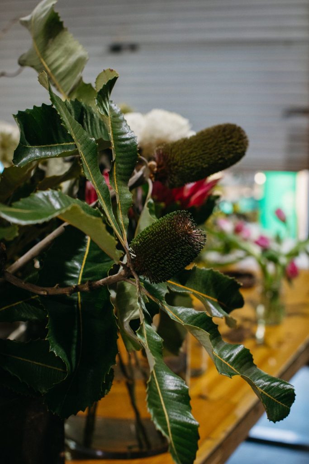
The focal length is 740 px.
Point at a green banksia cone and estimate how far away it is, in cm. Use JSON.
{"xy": [199, 154], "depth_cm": 82.5}
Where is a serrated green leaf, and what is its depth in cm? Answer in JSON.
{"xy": [80, 323], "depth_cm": 72.2}
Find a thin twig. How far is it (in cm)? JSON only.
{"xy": [60, 229], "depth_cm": 74.8}
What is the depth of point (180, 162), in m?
0.83
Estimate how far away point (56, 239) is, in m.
0.73
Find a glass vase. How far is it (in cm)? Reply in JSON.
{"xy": [272, 302], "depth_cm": 190.6}
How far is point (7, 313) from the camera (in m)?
0.77
